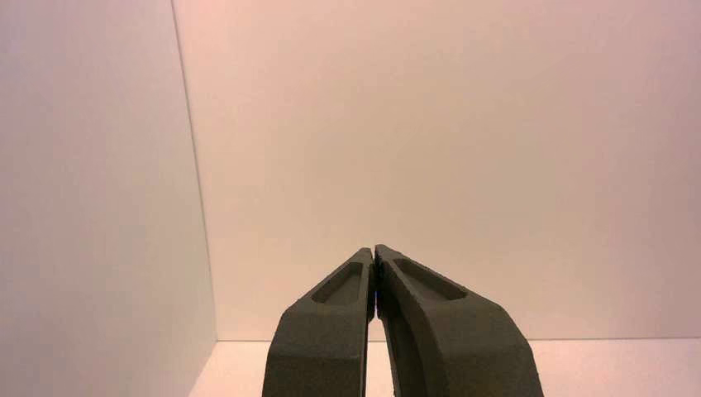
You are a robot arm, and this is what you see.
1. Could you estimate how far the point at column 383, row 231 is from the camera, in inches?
23.4in.
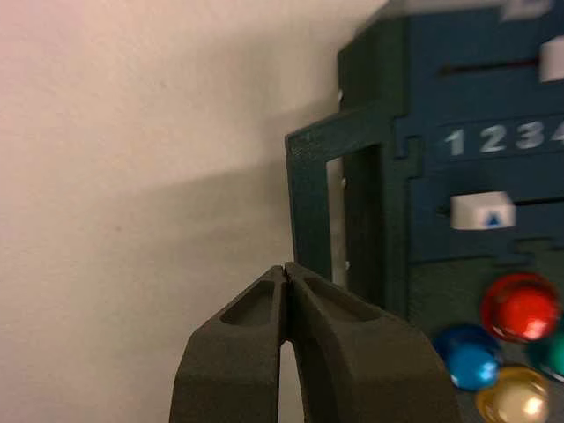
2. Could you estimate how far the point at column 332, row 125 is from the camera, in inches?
6.3in.
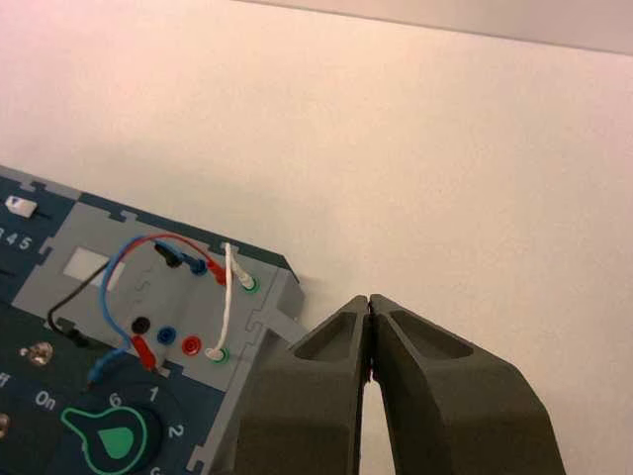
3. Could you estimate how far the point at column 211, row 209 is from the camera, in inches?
17.9in.
